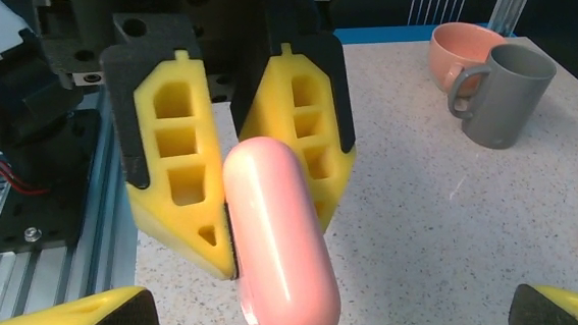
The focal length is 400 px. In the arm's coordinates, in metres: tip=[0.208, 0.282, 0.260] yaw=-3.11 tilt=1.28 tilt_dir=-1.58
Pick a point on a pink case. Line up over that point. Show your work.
Pink case: pixel (280, 248)
Where the gripper would land: (330, 319)
Gap right in the picture: about -0.013 m
Gap up in the picture: about 0.012 m
Picture right, in the arm's axes = (cos(yaw), sin(yaw)) = (cos(-3.11), sin(-3.11)) = (-1.000, -0.032)
Picture up, in the arm's axes = (-sin(yaw), cos(yaw)) = (0.032, -1.000)
Move = gap right * picture right + gap up * picture up = -0.013 * (-1.000, -0.032) + 0.012 * (0.032, -1.000) = (0.013, -0.012) m
Goal = tip + move = (0.208, 0.282) + (0.013, -0.012) = (0.221, 0.270) m
Distance to move = sqrt(0.013^2 + (-0.012)^2) = 0.018 m
Lined up before moving (within 0.02 m)? 0.018 < 0.02, so yes
